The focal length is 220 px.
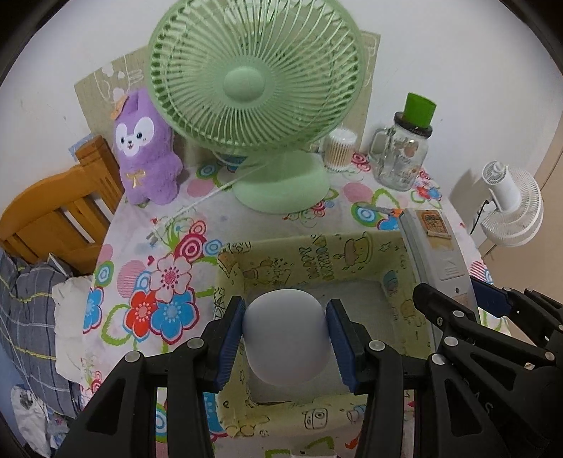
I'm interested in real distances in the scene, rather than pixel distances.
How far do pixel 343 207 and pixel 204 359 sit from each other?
0.324m

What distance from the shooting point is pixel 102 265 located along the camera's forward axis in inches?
11.21

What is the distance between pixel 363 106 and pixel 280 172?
23.8cm

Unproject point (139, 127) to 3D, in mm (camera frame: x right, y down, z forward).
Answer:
(-235, -173, 279)

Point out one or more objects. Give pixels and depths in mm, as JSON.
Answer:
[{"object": "remote", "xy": [435, 253], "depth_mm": 125}, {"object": "mint-green desk fan", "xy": [253, 93], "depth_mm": 159}, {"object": "purple plush rabbit", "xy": [146, 146], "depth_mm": 293}]

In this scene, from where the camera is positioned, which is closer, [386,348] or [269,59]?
[386,348]

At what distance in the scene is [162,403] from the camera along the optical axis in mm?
166

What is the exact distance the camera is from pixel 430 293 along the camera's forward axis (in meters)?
0.109

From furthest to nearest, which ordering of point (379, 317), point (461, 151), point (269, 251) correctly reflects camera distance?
point (461, 151) > point (379, 317) > point (269, 251)

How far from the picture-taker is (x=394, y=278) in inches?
8.66

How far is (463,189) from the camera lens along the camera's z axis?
23.92 inches

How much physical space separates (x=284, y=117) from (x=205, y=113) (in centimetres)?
7.5

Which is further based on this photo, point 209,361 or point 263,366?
point 263,366

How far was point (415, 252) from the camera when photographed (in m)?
0.134

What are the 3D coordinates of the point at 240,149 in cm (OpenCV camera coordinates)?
(-4.6, -8.9, 23.1)

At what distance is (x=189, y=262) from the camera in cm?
29.0

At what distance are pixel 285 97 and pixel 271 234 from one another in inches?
7.71

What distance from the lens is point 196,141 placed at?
229 millimetres
